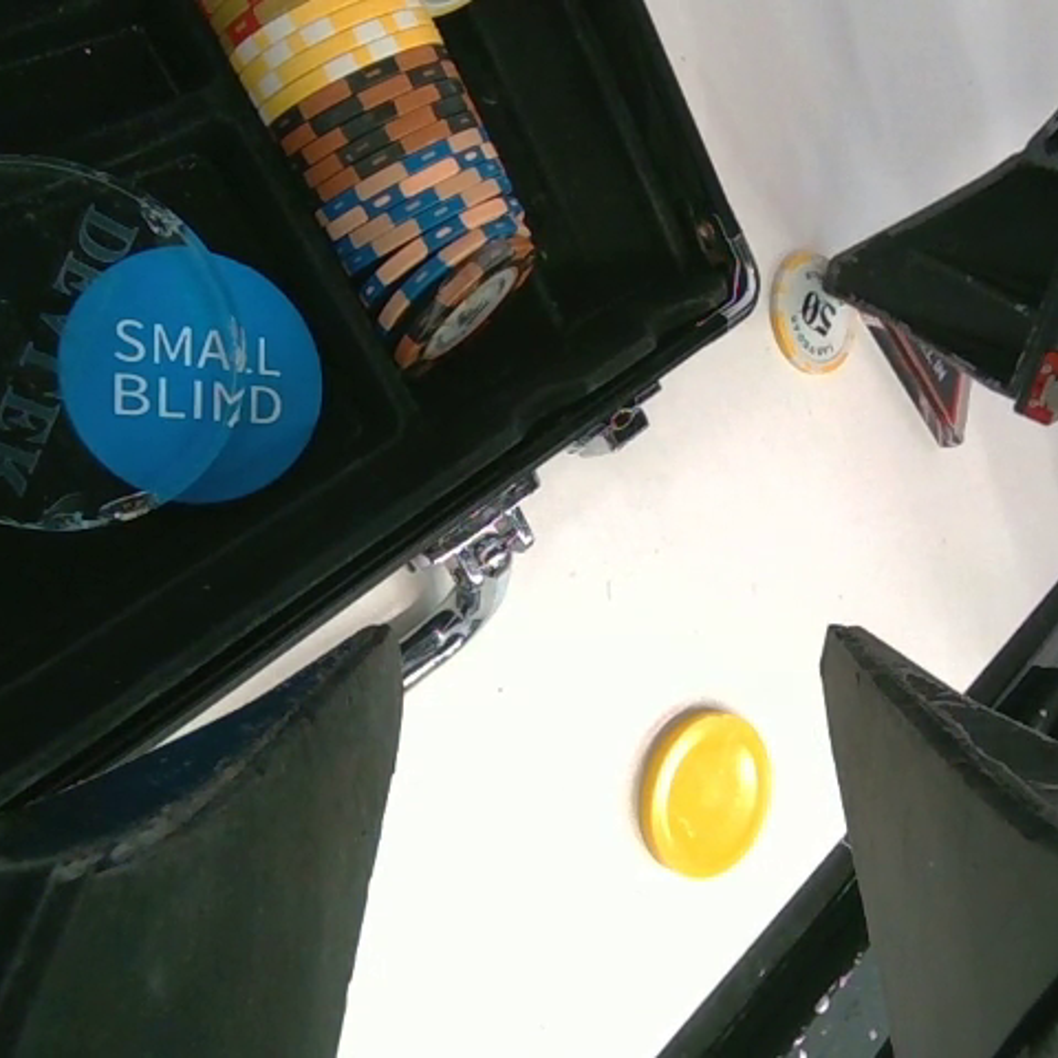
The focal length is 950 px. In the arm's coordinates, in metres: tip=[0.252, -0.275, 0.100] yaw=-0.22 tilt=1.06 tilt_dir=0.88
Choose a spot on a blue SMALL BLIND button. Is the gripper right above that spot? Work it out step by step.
Blue SMALL BLIND button: pixel (197, 380)
Where the gripper would land: (368, 612)
Offset right in the image ≈ -0.042 m
Offset up in the image ≈ 0.048 m
Image right, in the arm's axes = (cos(yaw), sin(yaw)) = (cos(-0.22), sin(-0.22)) = (0.976, -0.218)
Image up, in the arm's axes = (-sin(yaw), cos(yaw)) = (0.218, 0.976)
Move = offset right × image right + offset up × image up = -0.042 × (0.976, -0.218) + 0.048 × (0.218, 0.976) = (-0.031, 0.056) m
Goal = tip + move = (0.252, -0.275) + (-0.031, 0.056) = (0.221, -0.219) m
Distance to move = √((-0.031)² + 0.056²) = 0.064 m
Lined up (within 0.02 m)? 0.064 ≥ 0.02, so no
